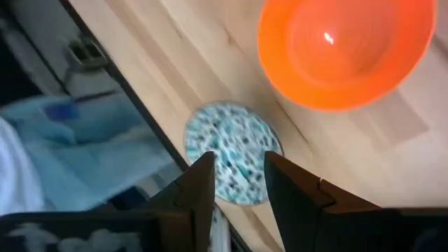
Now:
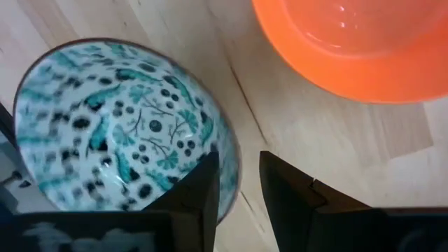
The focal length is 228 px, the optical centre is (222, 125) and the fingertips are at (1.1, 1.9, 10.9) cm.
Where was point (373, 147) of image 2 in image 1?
[382, 137]
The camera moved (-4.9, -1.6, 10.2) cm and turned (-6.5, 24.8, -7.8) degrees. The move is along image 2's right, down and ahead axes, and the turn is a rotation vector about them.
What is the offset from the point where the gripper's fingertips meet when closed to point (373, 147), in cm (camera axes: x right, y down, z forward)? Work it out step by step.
In image 1: (382, 137)
Lens distortion: small
Without the rotation = (382, 137) rotated by (6.5, -24.8, 7.8) degrees = (262, 123)
Shift in x = 262 - 373 = -111 px
Pixels from centre = 262 - 222 = 40 px
Depth = (focal length * move right - pixels from centre * move ahead) / shift = (228 * (-4.9) - 40 * 10.2) / (-111) = (-1117.2 - 408) / (-111) = -1525.2 / (-111) = 13.7 cm
Right of the camera = (x - centre x) * depth / focal length = (373 - 222) * 13.7 / 228 = 9.1 cm
Down from the camera = (y - centre y) * depth / focal length = (147 - 125) * 13.7 / 228 = 1.3 cm
Offset = (right, down, depth) - fingertips = (9.1, 1.3, 13.7) - (1.1, 1.9, 10.9) = (8.0, -0.6, 2.8) cm
Would closing now pinch that exact spot? no
